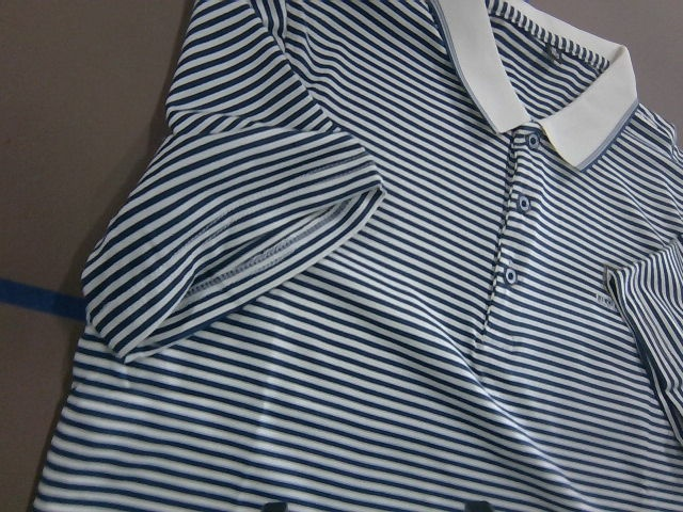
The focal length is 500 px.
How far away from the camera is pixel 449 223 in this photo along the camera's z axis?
30.4 cm

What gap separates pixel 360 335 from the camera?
0.266 metres

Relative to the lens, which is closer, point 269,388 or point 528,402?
point 269,388

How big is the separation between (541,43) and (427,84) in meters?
0.106

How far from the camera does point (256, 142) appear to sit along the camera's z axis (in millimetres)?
255

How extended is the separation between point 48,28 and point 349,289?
194 mm

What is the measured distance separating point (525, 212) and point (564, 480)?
0.167m

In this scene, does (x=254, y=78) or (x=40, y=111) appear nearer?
(x=40, y=111)

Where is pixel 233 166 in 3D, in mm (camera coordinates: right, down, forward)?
(-55, -46, 249)

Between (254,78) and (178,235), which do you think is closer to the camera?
(178,235)

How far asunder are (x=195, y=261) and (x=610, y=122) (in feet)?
1.035

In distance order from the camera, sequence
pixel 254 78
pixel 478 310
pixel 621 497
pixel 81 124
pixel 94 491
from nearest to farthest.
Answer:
pixel 94 491 < pixel 81 124 < pixel 254 78 < pixel 478 310 < pixel 621 497

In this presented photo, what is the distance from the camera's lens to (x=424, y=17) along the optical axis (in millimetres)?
319

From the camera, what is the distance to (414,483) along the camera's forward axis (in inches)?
10.48

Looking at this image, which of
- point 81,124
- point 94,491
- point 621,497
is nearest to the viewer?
point 94,491

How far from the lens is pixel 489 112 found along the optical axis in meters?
0.326

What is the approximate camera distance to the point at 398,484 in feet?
0.861

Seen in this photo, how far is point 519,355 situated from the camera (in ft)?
1.004

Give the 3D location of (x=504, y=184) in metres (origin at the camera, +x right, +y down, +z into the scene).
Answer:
(0.106, -0.049, 0.326)

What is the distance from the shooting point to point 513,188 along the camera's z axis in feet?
1.064

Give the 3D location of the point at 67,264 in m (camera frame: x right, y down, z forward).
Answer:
(-0.124, 0.002, 0.224)

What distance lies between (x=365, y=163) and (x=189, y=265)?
10.7 centimetres

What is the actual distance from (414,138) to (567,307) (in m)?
0.151
